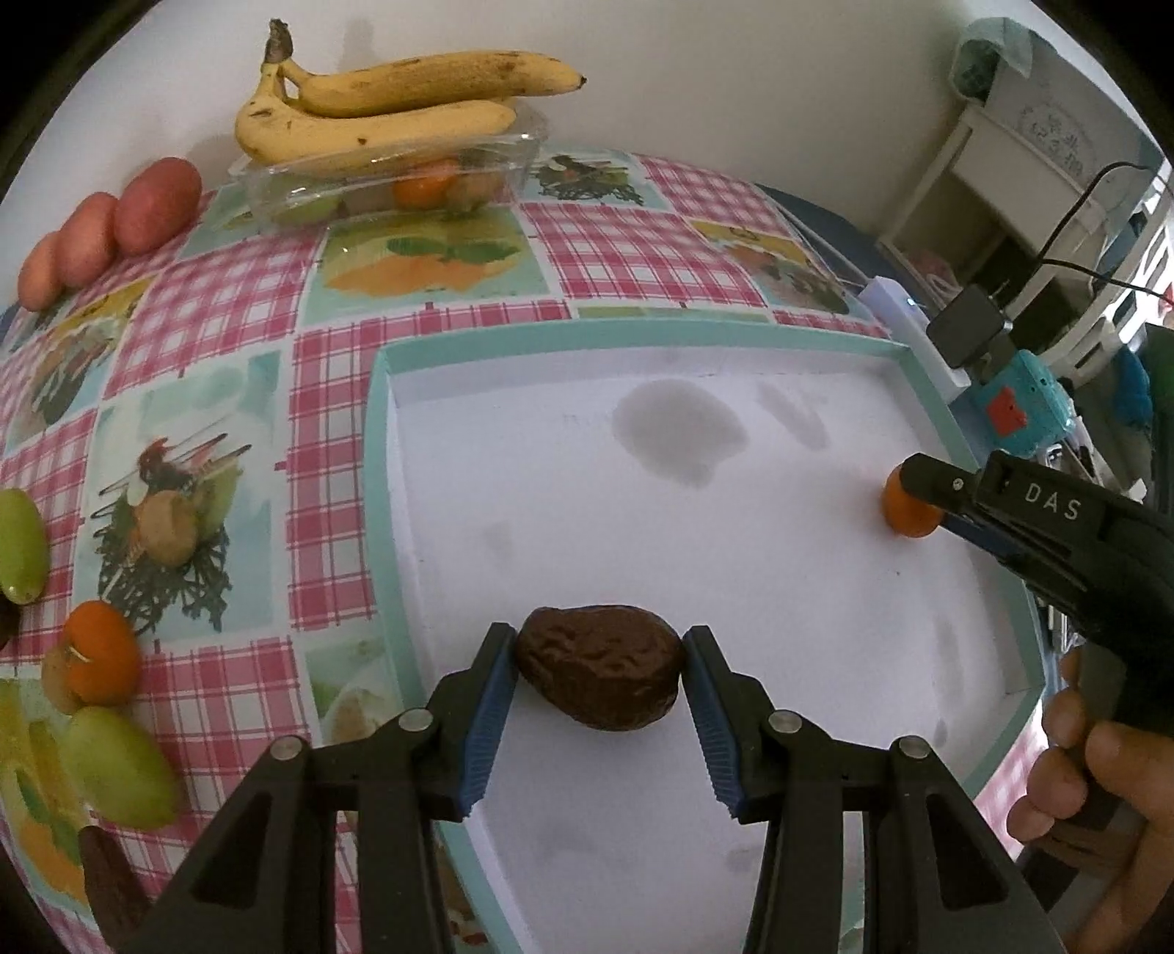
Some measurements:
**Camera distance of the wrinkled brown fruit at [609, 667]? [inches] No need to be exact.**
4

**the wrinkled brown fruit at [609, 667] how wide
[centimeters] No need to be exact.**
4

